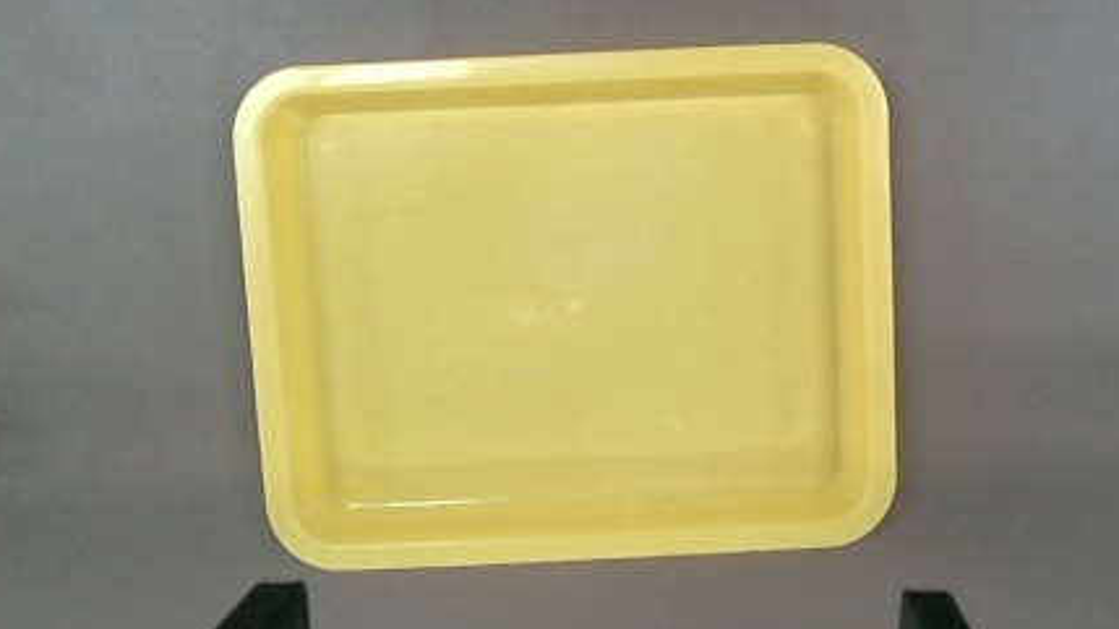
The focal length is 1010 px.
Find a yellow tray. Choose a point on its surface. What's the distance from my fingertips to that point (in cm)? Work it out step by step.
Where the fingertips would meet: pixel (615, 614), depth ~ 16.4 cm
Yellow tray: pixel (567, 296), depth ~ 54.6 cm
Ahead = object depth - fingertip depth = 54.6 - 16.4 = 38.2 cm
Right of the fingertips ~ -5.1 cm
Down from the fingertips ~ -3.3 cm
Straight-line distance = sqrt(ahead**2 + right**2 + down**2) = sqrt(38.2**2 + (-5.1)**2 + (-3.3)**2) = 38.7 cm
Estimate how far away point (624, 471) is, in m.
0.55
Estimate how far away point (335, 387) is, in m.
0.55
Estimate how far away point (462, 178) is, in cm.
53.9
